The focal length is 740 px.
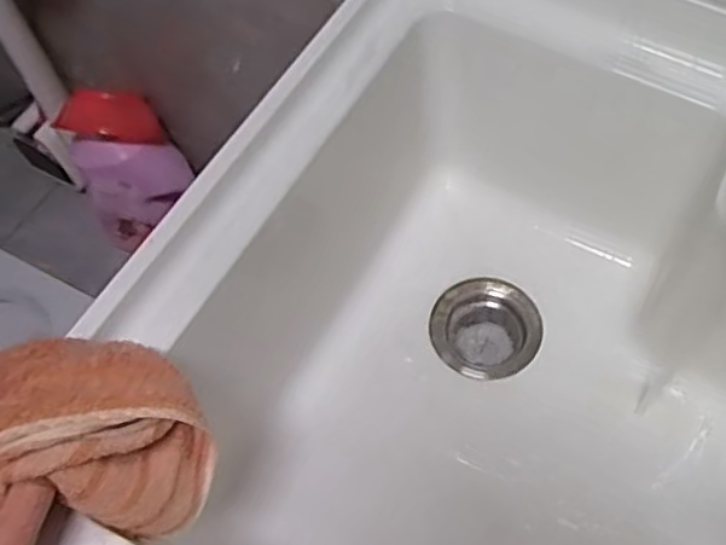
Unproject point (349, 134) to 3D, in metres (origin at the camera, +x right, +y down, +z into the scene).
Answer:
(-0.010, -0.127, 0.703)

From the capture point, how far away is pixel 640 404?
26.09 inches

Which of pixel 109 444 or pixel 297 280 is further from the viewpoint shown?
pixel 297 280

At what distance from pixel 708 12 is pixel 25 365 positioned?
0.58m

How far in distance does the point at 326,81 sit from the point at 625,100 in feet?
0.95

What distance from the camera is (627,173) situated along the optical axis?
710 mm

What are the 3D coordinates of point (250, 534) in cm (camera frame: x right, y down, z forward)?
(-8.9, 21.3, 59.8)

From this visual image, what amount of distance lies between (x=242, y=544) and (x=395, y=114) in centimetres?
41.0

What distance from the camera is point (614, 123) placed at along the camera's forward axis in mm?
702

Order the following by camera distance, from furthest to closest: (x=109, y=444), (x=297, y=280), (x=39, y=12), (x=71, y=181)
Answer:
(x=71, y=181) → (x=39, y=12) → (x=297, y=280) → (x=109, y=444)

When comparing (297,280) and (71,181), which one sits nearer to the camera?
(297,280)

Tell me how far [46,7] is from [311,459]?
87.9cm

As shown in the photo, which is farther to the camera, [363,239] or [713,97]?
[363,239]

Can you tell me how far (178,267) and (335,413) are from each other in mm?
222

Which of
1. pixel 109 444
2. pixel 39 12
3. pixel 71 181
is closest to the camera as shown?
pixel 109 444

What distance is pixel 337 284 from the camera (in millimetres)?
715

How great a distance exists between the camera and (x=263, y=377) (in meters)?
0.66

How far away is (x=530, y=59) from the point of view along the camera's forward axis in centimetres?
70.1

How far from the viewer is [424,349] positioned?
2.327 ft

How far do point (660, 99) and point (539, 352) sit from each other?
26.2 cm

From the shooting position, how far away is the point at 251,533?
599 millimetres

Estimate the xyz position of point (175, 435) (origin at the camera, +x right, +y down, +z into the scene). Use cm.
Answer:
(-11.2, 10.0, 45.9)

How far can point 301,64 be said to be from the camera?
0.60m
